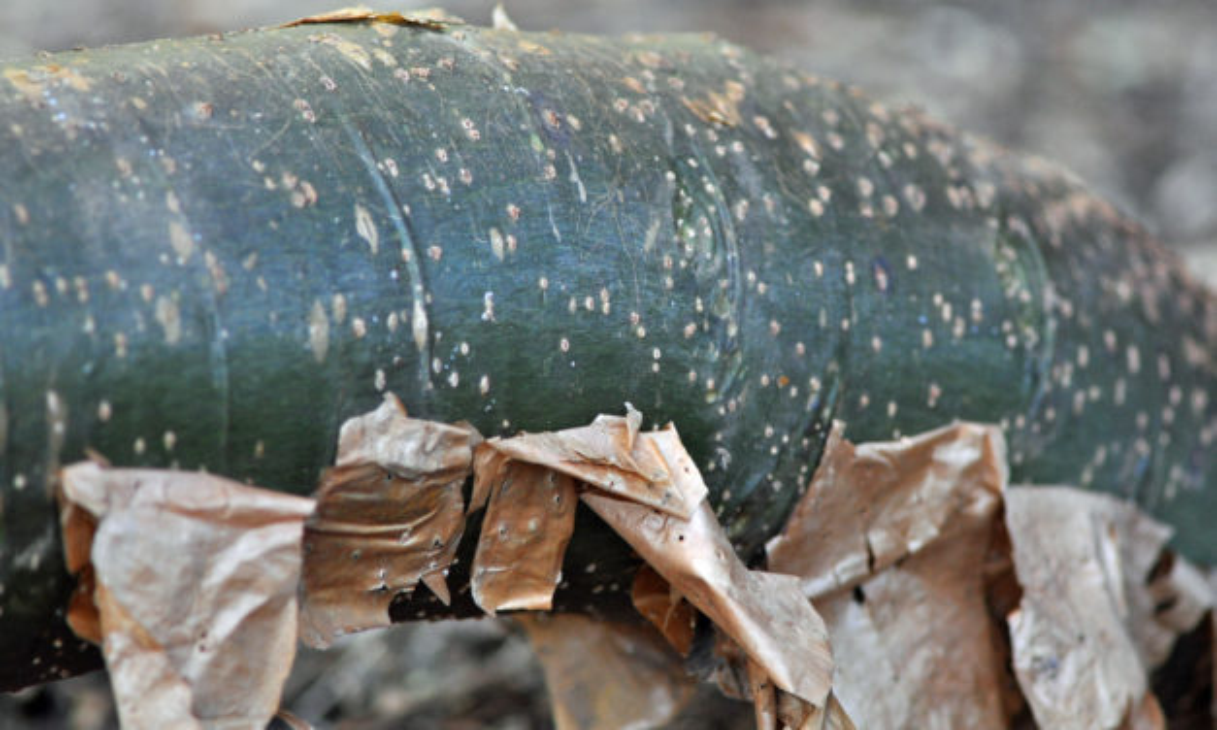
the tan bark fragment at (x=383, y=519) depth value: 35.4 cm
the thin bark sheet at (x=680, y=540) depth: 37.1 cm
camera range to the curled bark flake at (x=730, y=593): 36.7 cm
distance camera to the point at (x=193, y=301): 33.2 cm
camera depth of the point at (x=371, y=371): 34.7 cm
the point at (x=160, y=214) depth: 33.1 cm
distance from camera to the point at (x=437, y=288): 35.3 cm
